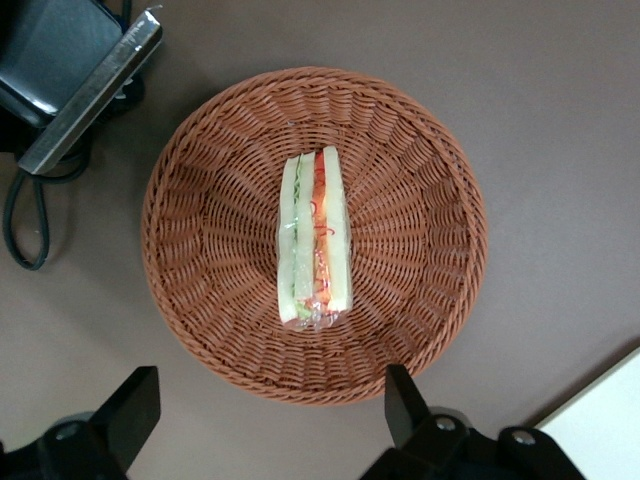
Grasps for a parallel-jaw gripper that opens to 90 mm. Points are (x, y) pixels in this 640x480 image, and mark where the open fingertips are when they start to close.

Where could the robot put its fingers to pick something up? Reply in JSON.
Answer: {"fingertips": [[267, 273], [360, 257]]}

